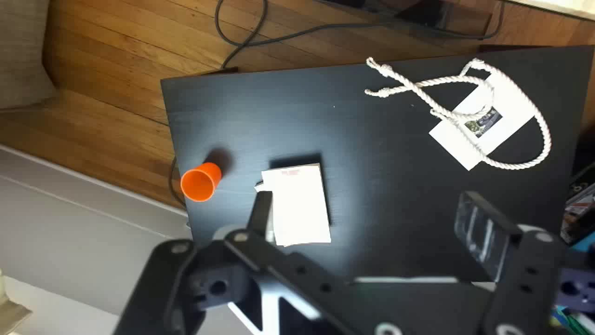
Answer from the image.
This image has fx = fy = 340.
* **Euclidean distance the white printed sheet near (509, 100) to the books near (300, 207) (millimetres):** 507
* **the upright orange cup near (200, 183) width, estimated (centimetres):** 10
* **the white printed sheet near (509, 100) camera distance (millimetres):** 706
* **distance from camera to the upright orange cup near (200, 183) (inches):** 32
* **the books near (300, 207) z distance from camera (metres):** 0.83
